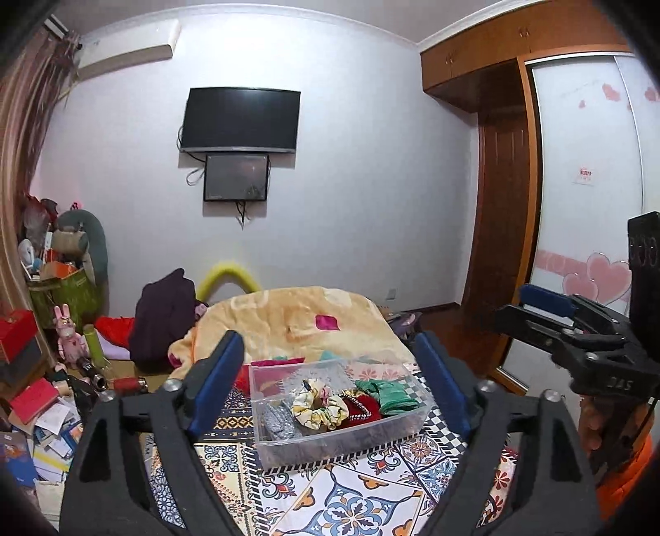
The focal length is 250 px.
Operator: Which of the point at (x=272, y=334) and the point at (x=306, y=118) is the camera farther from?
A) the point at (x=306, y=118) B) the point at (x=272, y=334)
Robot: A
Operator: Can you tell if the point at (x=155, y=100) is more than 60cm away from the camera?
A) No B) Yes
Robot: B
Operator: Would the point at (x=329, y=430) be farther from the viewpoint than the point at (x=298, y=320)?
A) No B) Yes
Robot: A
